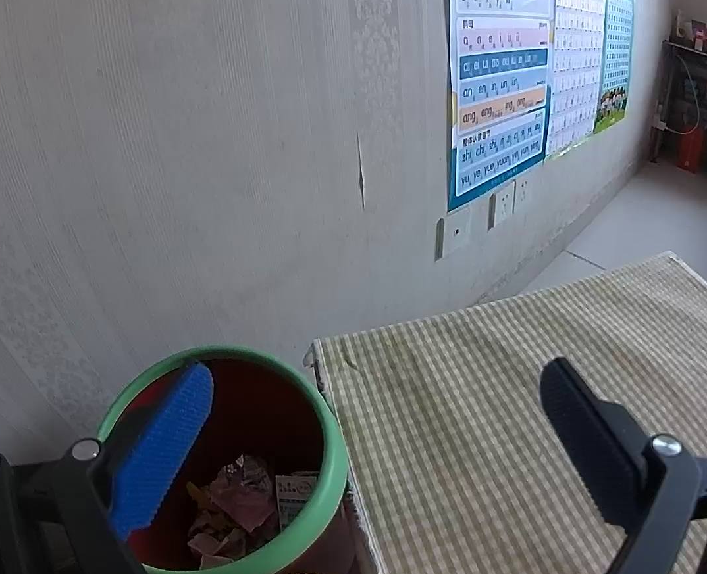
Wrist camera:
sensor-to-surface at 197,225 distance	43 centimeters
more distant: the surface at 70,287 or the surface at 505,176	the surface at 505,176
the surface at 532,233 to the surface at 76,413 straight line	110 centimeters
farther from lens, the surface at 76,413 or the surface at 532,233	the surface at 532,233
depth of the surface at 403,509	28 centimeters
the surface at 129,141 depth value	34 centimeters
